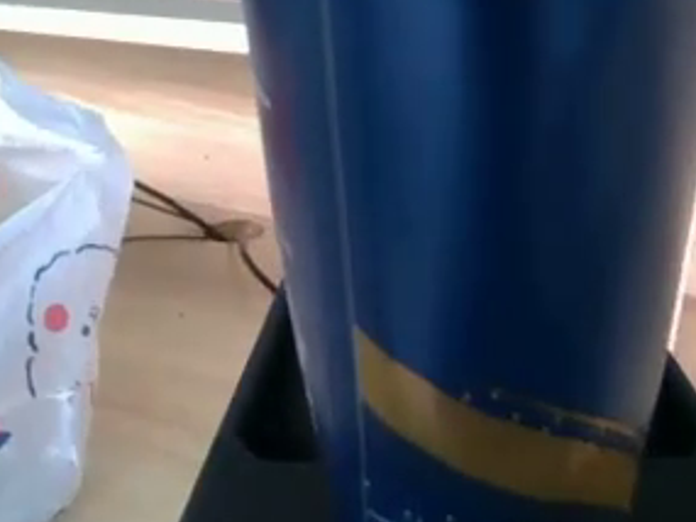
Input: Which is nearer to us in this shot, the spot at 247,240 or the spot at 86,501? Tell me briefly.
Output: The spot at 86,501, it seems.
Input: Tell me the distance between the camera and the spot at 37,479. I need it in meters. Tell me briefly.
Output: 0.318 meters.
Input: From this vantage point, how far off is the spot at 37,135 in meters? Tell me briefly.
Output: Approximately 0.356 meters.
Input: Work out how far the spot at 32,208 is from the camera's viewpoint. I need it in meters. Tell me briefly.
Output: About 0.339 meters from the camera.
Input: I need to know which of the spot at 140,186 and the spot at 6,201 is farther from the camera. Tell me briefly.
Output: The spot at 140,186 is more distant.
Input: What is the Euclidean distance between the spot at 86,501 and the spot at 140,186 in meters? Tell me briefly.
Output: I get 0.373 meters.
